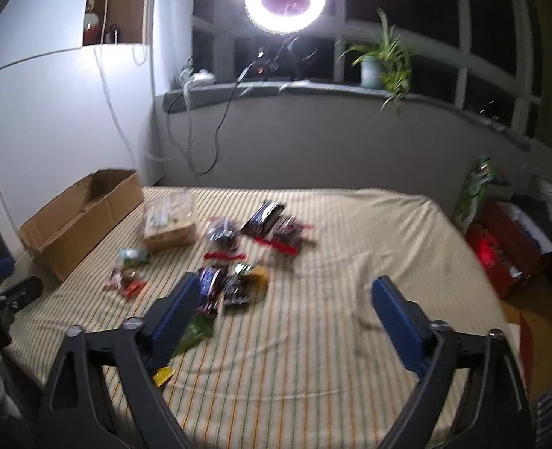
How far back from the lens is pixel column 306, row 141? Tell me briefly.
The camera is separated from pixel column 306, row 141 by 68.9 cm.

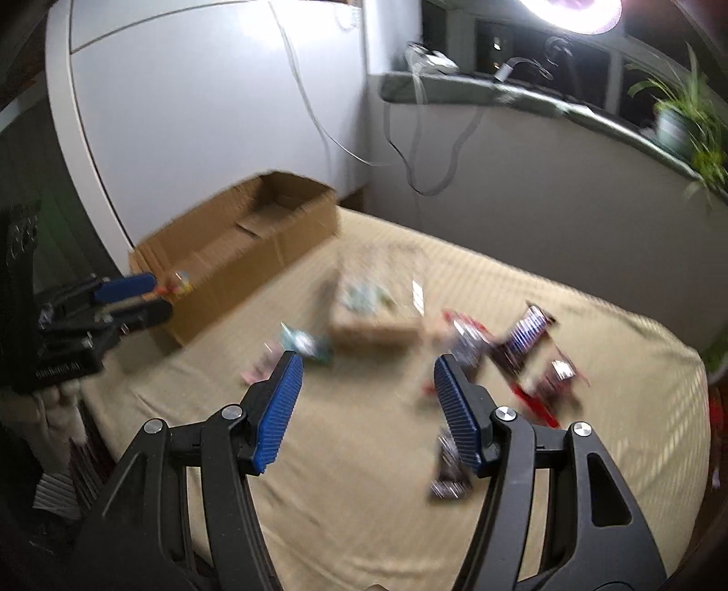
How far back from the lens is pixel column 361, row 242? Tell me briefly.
The camera is separated from pixel column 361, row 242 by 35.9 cm.

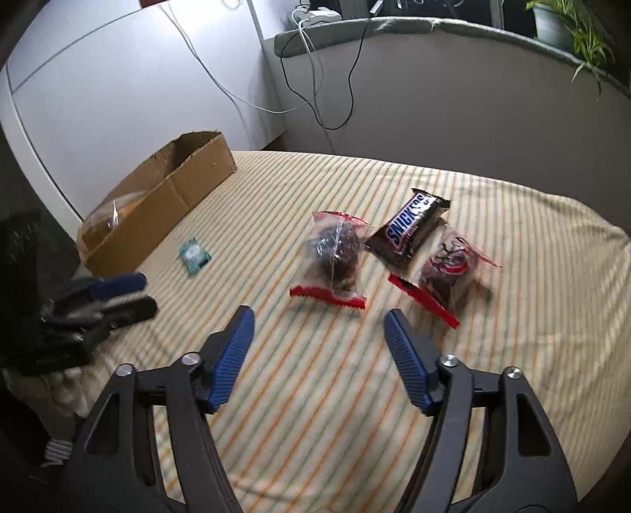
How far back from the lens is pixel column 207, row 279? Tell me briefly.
The camera is separated from pixel column 207, row 279 by 21.2 cm.

